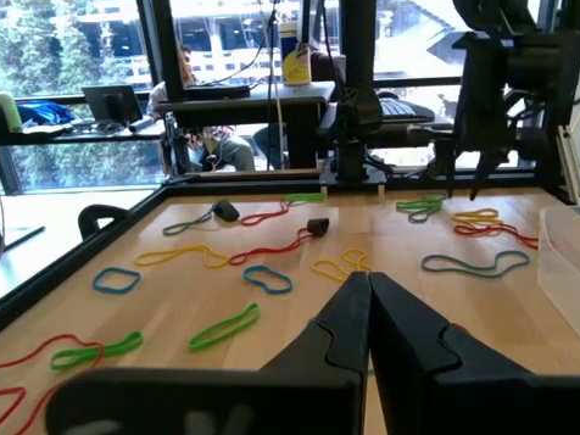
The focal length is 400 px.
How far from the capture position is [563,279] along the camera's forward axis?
1.148 feet

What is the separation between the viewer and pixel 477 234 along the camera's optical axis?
53.2 cm

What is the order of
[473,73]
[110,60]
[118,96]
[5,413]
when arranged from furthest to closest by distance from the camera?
[110,60] → [118,96] → [473,73] → [5,413]

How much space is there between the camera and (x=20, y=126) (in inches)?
92.48

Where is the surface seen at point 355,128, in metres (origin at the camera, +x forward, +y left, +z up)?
(0.687, -0.115, 0.156)

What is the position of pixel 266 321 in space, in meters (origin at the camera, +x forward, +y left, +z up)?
(0.391, 0.023, -0.102)

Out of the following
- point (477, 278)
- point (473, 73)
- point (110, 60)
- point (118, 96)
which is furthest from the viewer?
point (110, 60)

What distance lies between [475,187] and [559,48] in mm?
207

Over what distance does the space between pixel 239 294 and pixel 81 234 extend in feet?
1.16

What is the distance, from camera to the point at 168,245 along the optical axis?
0.58 meters

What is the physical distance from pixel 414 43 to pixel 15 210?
3816 millimetres

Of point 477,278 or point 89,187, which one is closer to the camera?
point 477,278

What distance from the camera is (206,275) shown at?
0.49 meters

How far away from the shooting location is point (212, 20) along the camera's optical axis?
302.4cm

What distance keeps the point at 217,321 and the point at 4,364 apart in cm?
18.5

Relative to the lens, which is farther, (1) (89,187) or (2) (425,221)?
(1) (89,187)

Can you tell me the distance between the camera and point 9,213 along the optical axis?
3701 mm

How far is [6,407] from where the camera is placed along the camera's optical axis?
0.32 m

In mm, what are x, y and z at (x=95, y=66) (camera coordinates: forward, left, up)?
(3267, 1537, 1201)

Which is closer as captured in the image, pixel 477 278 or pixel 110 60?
pixel 477 278

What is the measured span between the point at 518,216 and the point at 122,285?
0.56 metres

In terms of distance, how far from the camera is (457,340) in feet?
0.21

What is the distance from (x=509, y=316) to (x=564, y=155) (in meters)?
0.43
